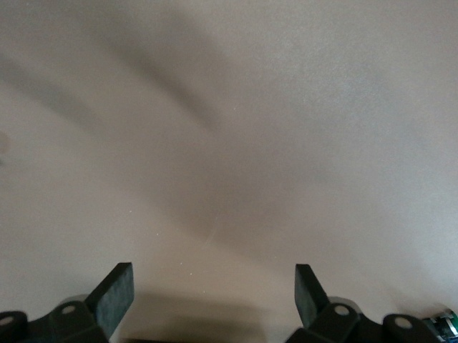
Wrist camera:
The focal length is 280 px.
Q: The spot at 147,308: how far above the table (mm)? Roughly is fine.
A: It's 0 mm up.
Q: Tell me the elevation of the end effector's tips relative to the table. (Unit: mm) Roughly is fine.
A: The tips are 113 mm up.
